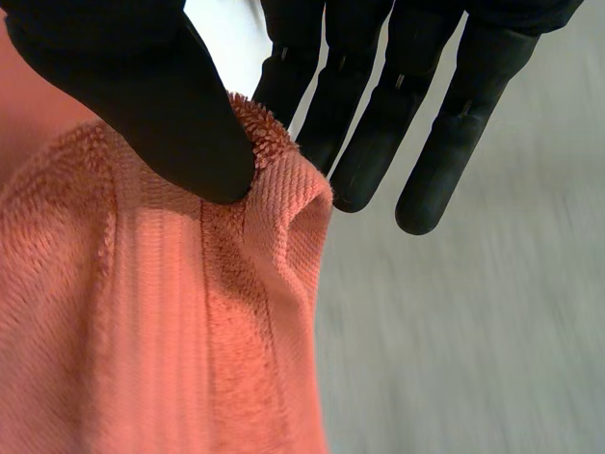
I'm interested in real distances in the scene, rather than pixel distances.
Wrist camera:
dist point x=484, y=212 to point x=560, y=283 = 14.1cm.
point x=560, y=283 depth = 52.8cm.
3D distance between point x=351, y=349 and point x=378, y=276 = 12.4cm.
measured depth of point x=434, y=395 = 55.0cm.
